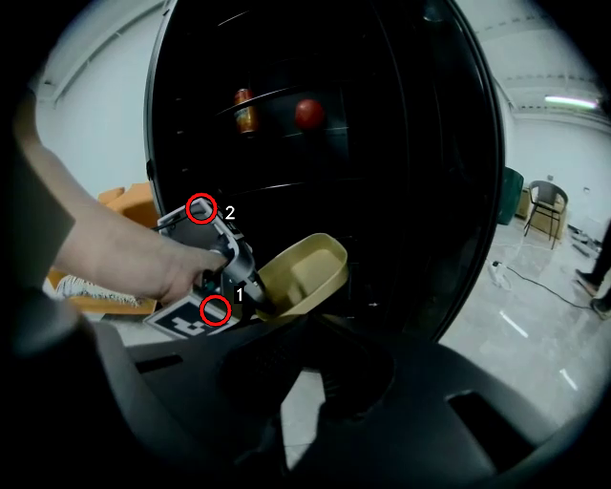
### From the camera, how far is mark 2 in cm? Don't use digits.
fourteen centimetres

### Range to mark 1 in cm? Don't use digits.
nine centimetres

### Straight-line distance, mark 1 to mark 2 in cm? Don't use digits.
twelve centimetres

